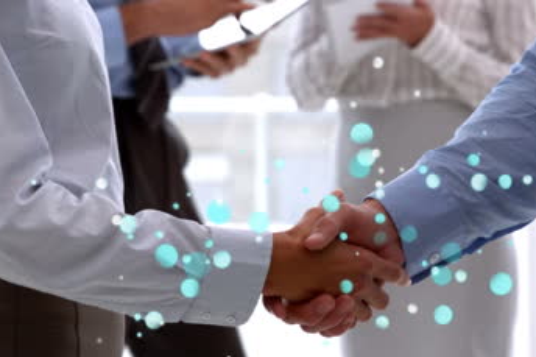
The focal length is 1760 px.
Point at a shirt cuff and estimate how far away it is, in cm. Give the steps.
Location: (424, 222)
Edge pixels: (402, 175), (444, 262)
Apparent size = sqrt((444 - 402)^2 + (262 - 175)^2) = 97 px
True size: about 10.1 cm
Distance = focal length * true size / apparent size = 1760 * 10.1 / 97 = 183.3 cm
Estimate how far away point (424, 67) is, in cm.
242.2
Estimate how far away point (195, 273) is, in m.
1.61
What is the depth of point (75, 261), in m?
1.56
